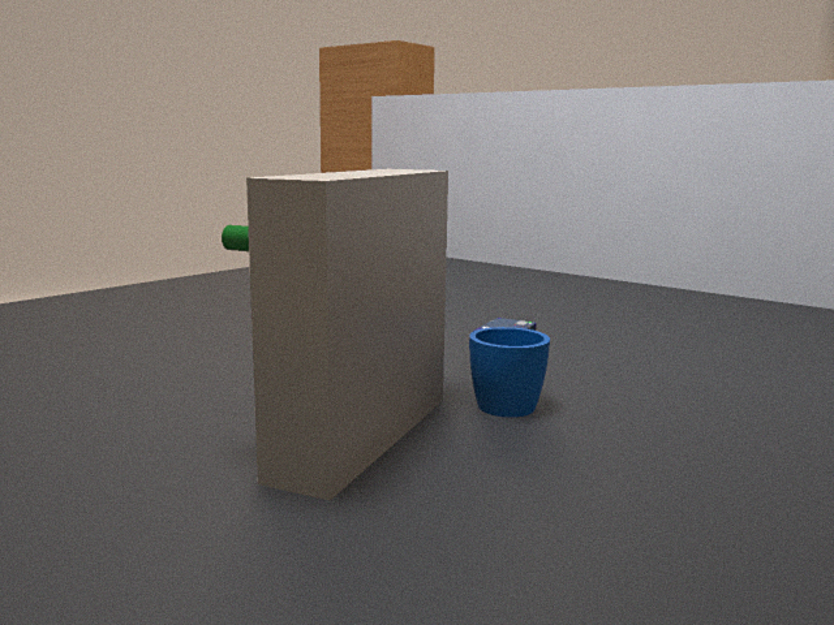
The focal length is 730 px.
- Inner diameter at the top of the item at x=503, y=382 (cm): 5.3
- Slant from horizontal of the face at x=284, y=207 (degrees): 90
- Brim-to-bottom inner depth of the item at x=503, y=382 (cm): 5.4
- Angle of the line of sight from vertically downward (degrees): 77
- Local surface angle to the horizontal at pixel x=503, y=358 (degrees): 88
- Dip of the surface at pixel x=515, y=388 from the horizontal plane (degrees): 80
